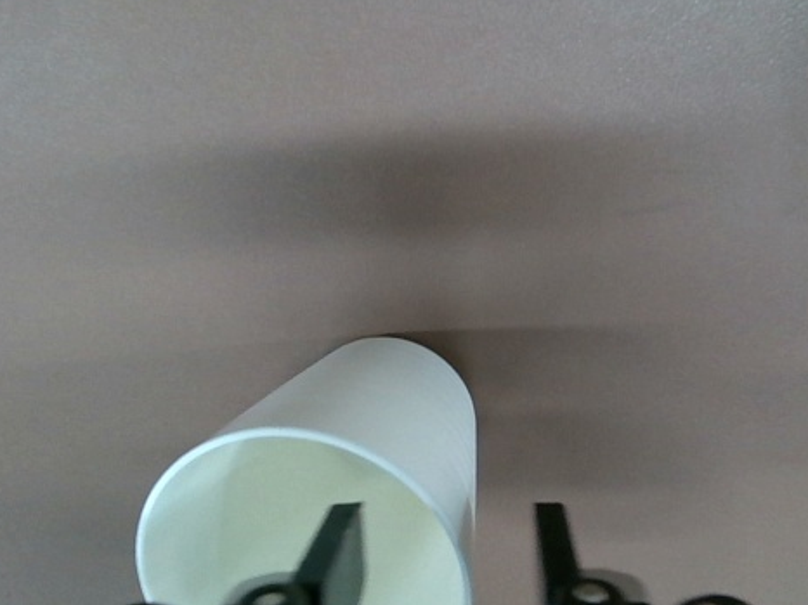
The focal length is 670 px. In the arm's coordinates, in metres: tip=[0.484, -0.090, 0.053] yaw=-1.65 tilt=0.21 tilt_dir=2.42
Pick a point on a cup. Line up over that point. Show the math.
Cup: at (373, 427)
Going straight down, the gripper lands at: (477, 427)
Offset right in the picture ≈ -0.013 m
Offset up in the picture ≈ 0.034 m
Picture right, in the arm's axes = (cos(yaw), sin(yaw)) = (cos(-1.65), sin(-1.65)) = (-0.079, -0.997)
Picture up, in the arm's axes = (-sin(yaw), cos(yaw)) = (0.997, -0.079)
Move = offset right × picture right + offset up × picture up = -0.013 × (-0.079, -0.997) + 0.034 × (0.997, -0.079) = (0.035, 0.010) m
Goal = tip + move = (0.484, -0.090) + (0.035, 0.010) = (0.519, -0.080) m
Distance to move = √(0.035² + 0.010²) = 0.036 m
Lined up to begin with (within 0.02 m)? 0.036 ≥ 0.02, so no
